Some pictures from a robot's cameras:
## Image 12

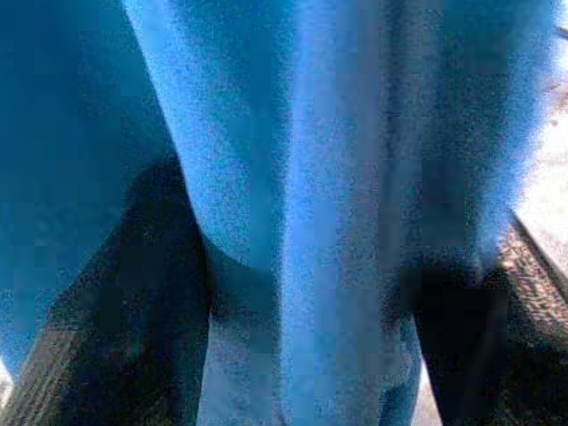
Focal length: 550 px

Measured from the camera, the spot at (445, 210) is 6.3 centimetres away.
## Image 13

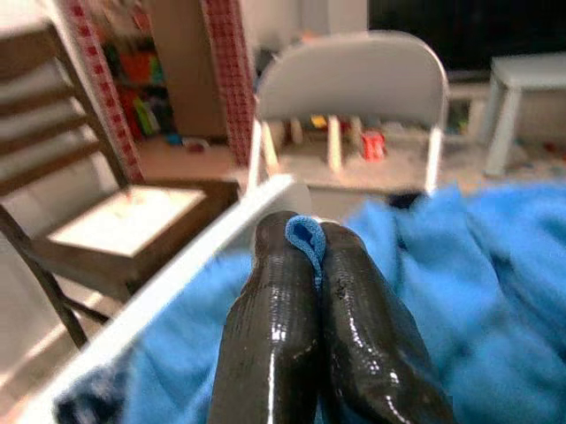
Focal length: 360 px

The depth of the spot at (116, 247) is 78.1 centimetres.
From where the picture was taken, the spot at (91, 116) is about 100.2 centimetres away.
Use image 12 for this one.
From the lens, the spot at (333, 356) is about 6.4 centimetres away.
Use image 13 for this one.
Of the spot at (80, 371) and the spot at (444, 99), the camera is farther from the spot at (444, 99).
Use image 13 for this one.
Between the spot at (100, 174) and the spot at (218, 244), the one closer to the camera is the spot at (218, 244).
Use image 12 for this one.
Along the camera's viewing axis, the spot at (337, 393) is 6.6 centimetres out.
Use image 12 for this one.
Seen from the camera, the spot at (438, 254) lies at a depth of 6.6 centimetres.
